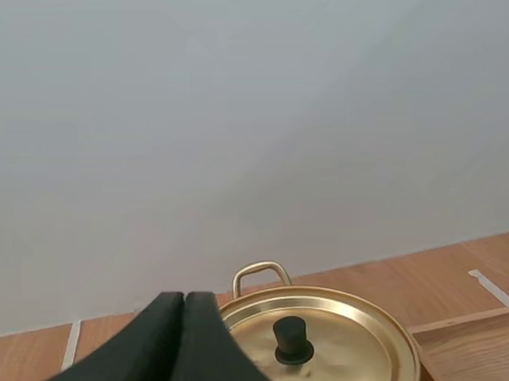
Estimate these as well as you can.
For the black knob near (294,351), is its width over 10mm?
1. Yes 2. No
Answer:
1
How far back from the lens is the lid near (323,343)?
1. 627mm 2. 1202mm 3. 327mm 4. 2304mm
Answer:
3
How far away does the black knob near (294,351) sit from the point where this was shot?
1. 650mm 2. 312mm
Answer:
2
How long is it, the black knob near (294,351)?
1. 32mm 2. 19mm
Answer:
1
